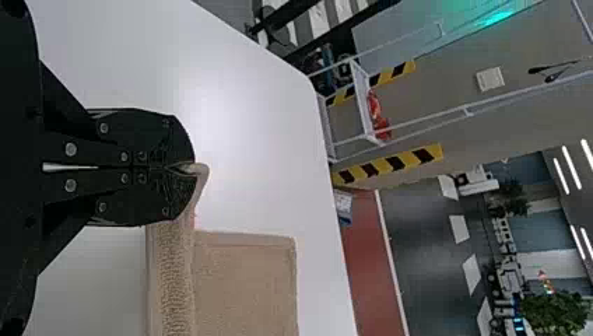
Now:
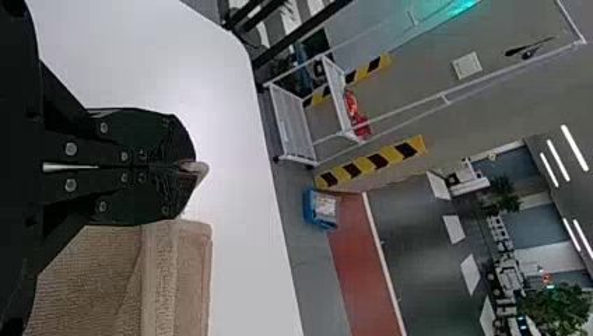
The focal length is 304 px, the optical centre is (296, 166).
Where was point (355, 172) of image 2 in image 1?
[372, 172]
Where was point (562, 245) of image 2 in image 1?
[567, 252]
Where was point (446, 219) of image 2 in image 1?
[453, 218]
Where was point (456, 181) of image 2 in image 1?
[465, 181]
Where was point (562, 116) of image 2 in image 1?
[581, 131]
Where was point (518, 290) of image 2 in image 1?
[517, 293]
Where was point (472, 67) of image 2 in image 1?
[494, 81]
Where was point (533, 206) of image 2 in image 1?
[541, 211]
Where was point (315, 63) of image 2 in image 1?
[341, 64]
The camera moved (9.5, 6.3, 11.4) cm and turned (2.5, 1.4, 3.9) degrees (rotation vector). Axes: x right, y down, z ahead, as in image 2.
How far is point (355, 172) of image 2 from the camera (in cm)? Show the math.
In image 1: (372, 172)
Lens distortion: small
Corrected for the turn = (372, 172) rotated by (-2.5, -1.4, -3.9) degrees = (365, 180)
Disparity in x = 365 - 355 = 10 px
Pixels from centre = 365 - 296 = 69 px
Depth = (focal length * move right - pixels from centre * move ahead) / disparity = (304 * 9.5 - 69 * 11.4) / 10 = (2888 - 786.6) / 10 = 2101.4 / 10 = 210.1 cm
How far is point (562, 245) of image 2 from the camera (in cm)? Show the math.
In image 1: (567, 252)
Lens distortion: small
Corrected for the turn = (567, 252) rotated by (-2.5, -1.4, -3.9) degrees = (563, 246)
Disparity in x = 563 - 562 = 1 px, too small to triangulate
Depth by eye: about 1174.6 cm
